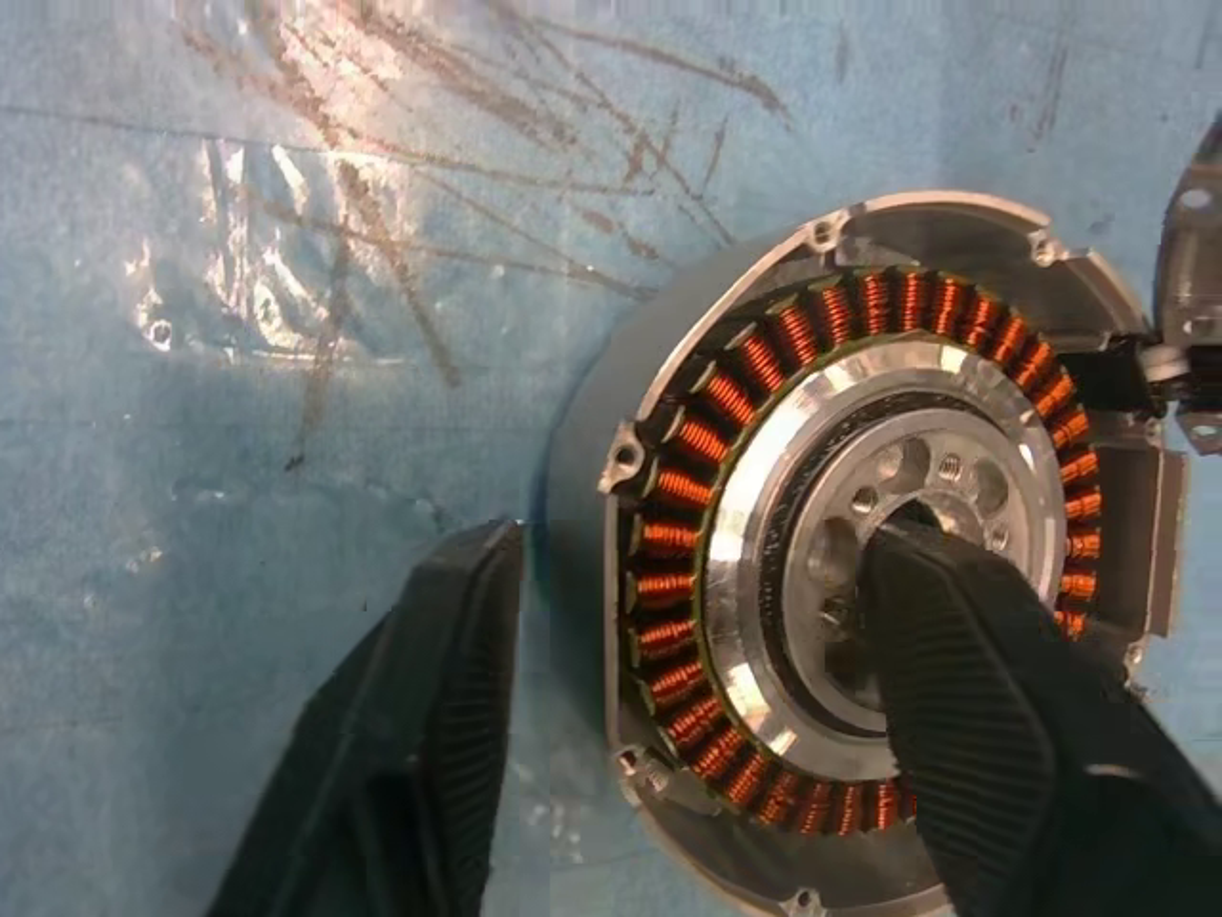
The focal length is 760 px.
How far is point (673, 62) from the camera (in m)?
0.114
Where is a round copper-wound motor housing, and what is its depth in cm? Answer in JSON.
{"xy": [881, 362], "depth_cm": 9.8}
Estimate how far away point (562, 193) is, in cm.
10.9
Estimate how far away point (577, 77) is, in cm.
10.9
